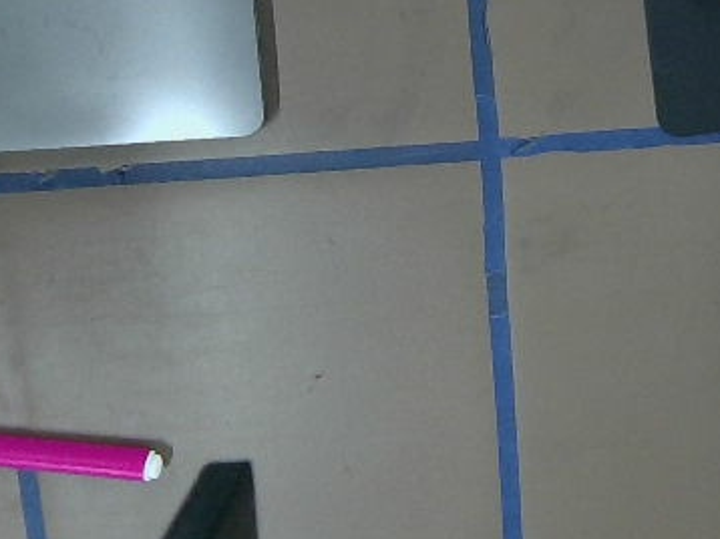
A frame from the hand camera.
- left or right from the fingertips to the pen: Left
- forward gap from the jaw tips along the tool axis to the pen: 29.8 cm
